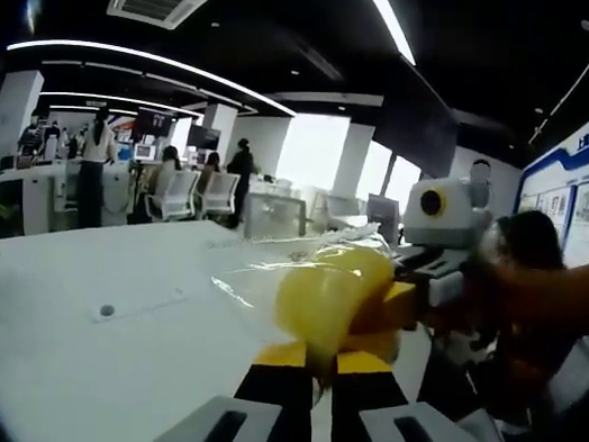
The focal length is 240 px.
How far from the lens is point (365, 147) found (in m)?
3.787

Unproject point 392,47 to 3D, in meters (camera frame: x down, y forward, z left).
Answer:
(-1.927, 1.931, -1.002)

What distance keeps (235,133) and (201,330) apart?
18.236 feet

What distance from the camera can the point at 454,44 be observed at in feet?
4.470

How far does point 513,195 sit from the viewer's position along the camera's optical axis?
86.84 inches

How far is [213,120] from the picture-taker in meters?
4.744

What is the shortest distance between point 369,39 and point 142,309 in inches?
112.70

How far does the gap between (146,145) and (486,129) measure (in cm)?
440.9

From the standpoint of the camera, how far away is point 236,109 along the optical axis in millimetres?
4977

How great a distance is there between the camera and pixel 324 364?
9.6cm

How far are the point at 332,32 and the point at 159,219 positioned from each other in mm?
2741

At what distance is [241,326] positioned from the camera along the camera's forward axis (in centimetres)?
47.4

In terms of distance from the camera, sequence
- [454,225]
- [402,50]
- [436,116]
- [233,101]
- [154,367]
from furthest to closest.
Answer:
[233,101], [402,50], [436,116], [154,367], [454,225]

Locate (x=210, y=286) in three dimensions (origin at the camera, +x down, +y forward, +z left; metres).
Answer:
(0.171, 0.595, 0.228)

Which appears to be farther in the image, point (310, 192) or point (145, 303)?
point (310, 192)

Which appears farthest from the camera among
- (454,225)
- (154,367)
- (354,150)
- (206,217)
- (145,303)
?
(354,150)

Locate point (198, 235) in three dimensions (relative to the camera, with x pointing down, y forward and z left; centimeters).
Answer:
(5.5, 89.5, 38.5)

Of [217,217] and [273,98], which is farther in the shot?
[273,98]

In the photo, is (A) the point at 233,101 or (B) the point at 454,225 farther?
(A) the point at 233,101

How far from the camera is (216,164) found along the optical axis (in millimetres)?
2912

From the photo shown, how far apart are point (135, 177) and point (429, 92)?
3.497 meters

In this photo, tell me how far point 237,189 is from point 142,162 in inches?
55.17

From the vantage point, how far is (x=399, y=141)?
2.281 feet
